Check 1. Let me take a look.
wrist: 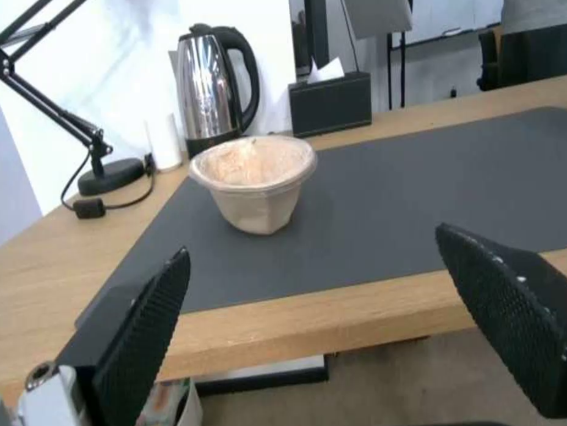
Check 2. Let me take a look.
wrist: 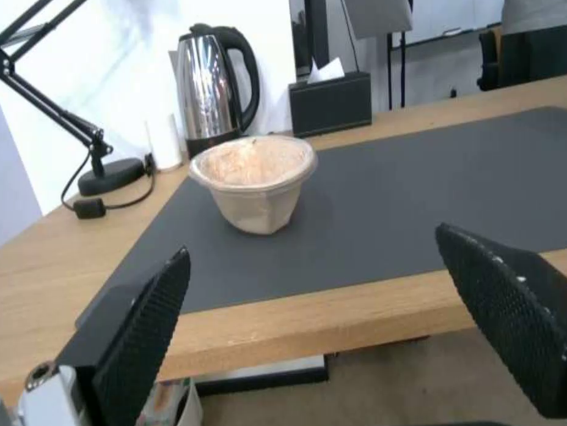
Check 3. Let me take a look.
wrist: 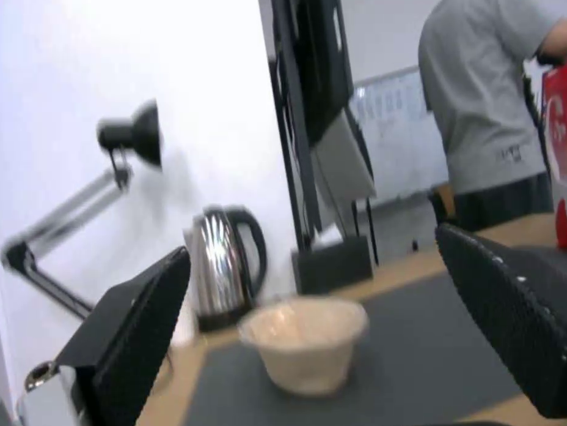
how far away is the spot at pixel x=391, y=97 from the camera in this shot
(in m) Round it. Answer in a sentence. I'd say 2.9 meters.
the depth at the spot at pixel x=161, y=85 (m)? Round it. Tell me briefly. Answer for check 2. Approximately 0.9 meters.
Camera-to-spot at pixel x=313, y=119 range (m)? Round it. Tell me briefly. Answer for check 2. Somewhere near 0.8 meters.
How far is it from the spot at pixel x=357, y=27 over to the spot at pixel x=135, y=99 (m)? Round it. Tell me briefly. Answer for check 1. 1.5 meters
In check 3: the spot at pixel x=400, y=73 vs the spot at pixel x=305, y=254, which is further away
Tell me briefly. Looks like the spot at pixel x=400, y=73.
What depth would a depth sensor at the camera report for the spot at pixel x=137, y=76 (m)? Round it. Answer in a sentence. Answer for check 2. That's 0.9 meters.
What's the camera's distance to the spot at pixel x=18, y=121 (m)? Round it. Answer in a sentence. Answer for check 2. I'd say 0.9 meters.
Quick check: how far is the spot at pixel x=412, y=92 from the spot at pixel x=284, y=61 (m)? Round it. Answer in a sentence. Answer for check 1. The distance is about 2.3 meters.
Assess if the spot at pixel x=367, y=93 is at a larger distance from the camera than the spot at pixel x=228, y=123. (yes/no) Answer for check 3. Yes
